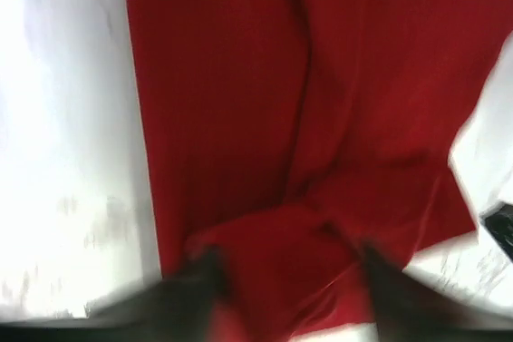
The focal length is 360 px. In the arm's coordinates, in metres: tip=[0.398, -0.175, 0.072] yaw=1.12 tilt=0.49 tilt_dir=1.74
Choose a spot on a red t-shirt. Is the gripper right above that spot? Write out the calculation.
Red t-shirt: pixel (270, 161)
Spot straight below the gripper: (277, 224)
Offset right in the picture ≈ 0.008 m
Offset up in the picture ≈ 0.016 m
Picture right, in the arm's axes = (cos(yaw), sin(yaw)) = (cos(1.12), sin(1.12)) = (0.436, 0.900)
Picture up, in the arm's axes = (-sin(yaw), cos(yaw)) = (-0.900, 0.436)
Move = offset right × picture right + offset up × picture up = 0.008 × (0.436, 0.900) + 0.016 × (-0.900, 0.436) = (-0.011, 0.014) m
Goal = tip + move = (0.398, -0.175) + (-0.011, 0.014) = (0.387, -0.161) m
Length of the move = √((-0.011)² + 0.014²) = 0.018 m
Lined up (within 0.02 m)? 0.018 < 0.02, so yes
